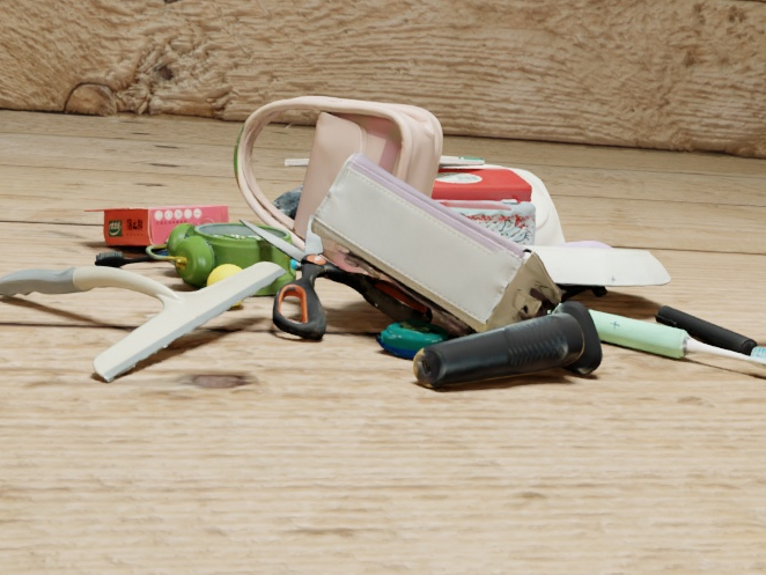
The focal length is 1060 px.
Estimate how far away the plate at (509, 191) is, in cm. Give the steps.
Opposite edges: (435, 180), (565, 239)
Physical span across the view ≈ 18.4 cm
Span in the image = √((565 − 435)² + (239 − 180)²) = 143 px
Distance = focal length × physical span ÷ span in the image = 1060 × 18.4 ÷ 143 = 136.4 cm
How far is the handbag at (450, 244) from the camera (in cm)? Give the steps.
Opposite edges: (328, 190), (546, 312)
Physical span across the view ≈ 22.4 cm
Span in the image = √((546 − 328)² + (312 − 190)²) = 250 px
Distance = focal length × physical span ÷ span in the image = 1060 × 22.4 ÷ 250 = 95.0 cm
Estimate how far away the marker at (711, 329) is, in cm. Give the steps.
Opposite edges: (656, 312), (752, 350)
Physical span across the view ≈ 9.9 cm
Span in the image = √((752 − 656)² + (350 − 312)²) = 103 px
Distance = focal length × physical span ÷ span in the image = 1060 × 9.9 ÷ 103 = 101.9 cm
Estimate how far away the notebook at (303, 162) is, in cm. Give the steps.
Opposite edges: (283, 161), (485, 161)
Physical span across the view ≈ 25.6 cm
Span in the image = 485 − 283 = 202 px
Distance = focal length × physical span ÷ span in the image = 1060 × 25.6 ÷ 202 = 134.3 cm
